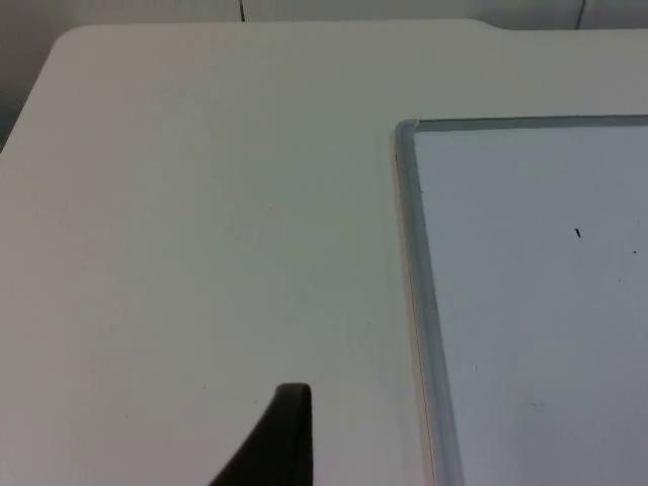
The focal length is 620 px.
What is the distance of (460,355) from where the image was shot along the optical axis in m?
0.434

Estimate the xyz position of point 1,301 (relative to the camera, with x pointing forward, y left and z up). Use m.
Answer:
(0.465, 0.242, -0.035)

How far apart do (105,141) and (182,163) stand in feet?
0.265

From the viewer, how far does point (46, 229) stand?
512 mm

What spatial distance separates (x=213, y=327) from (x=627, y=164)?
0.392m

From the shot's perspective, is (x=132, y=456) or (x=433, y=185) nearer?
(x=132, y=456)

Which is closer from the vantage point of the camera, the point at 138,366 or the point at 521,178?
the point at 138,366

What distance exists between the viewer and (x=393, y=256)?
493mm

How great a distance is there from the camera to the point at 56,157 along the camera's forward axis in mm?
568

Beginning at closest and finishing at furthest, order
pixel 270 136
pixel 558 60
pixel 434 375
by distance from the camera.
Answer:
pixel 434 375, pixel 270 136, pixel 558 60

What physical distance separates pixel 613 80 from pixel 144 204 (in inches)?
19.16

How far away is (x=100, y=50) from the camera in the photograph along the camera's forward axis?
2.238 feet

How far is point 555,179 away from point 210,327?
0.324 m

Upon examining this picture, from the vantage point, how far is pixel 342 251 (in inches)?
19.59

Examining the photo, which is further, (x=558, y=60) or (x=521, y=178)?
(x=558, y=60)

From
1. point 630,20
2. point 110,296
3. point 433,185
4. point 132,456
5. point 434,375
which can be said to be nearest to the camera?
point 132,456

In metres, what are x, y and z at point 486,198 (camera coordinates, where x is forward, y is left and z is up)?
(0.535, -0.136, 0.047)

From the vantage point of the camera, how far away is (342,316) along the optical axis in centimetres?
45.7

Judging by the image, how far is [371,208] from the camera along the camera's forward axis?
0.529 metres

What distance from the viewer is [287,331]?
44.7 cm

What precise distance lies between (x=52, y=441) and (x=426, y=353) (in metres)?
0.251

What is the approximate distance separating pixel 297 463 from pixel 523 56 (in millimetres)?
675

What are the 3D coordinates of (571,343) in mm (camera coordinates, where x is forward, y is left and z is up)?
(441, -172, -63)
